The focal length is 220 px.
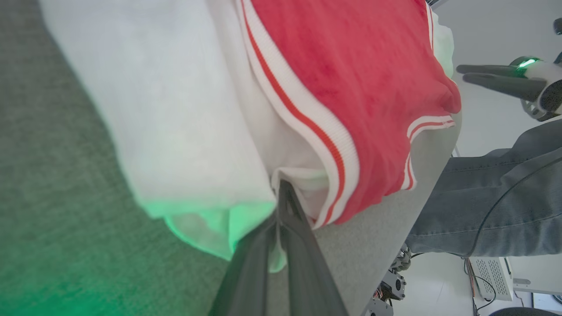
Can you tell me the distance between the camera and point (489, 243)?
1.557 ft

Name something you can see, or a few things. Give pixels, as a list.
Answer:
- garment (360, 66)

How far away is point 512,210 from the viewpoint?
0.455 meters

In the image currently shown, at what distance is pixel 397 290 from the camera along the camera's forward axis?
1.391 ft

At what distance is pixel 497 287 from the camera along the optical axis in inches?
38.11

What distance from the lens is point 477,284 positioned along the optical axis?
3.381 feet

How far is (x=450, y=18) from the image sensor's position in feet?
3.864
